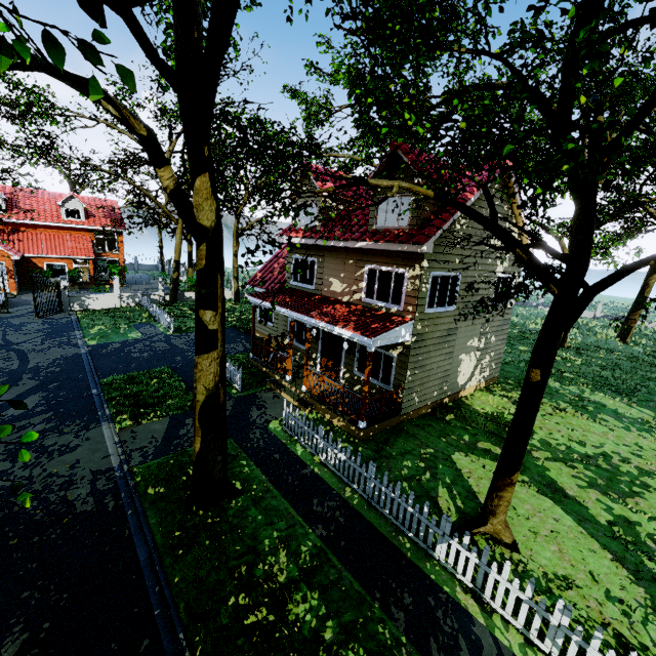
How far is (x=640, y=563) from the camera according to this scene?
6977mm

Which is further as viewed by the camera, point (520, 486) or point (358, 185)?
point (520, 486)

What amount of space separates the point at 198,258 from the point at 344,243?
6534 mm

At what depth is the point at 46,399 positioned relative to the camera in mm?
11992

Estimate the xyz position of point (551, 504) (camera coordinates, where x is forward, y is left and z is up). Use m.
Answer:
(8.46, -5.78, -4.56)

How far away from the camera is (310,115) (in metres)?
42.0

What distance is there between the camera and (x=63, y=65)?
6.04ft

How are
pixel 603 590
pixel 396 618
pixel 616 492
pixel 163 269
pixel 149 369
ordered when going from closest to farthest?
pixel 396 618, pixel 603 590, pixel 616 492, pixel 149 369, pixel 163 269

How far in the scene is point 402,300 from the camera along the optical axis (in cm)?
1127

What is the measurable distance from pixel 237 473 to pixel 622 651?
8195mm

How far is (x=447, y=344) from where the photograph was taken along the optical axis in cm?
1274

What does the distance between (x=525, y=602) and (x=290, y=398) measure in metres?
9.00

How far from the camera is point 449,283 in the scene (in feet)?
39.0

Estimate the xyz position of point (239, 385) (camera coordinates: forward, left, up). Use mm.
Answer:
(13633, 3685, -2407)

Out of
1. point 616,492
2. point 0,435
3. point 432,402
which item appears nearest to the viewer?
point 0,435

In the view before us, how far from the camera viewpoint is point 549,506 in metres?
8.38

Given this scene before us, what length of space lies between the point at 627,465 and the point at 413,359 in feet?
24.5

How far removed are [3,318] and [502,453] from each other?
95.2 feet

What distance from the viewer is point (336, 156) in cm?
3406

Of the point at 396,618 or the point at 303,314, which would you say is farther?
the point at 303,314

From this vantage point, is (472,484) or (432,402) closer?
(472,484)

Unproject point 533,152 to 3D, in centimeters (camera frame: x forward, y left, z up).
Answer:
(355, -222, 190)

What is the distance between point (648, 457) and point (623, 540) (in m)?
5.27
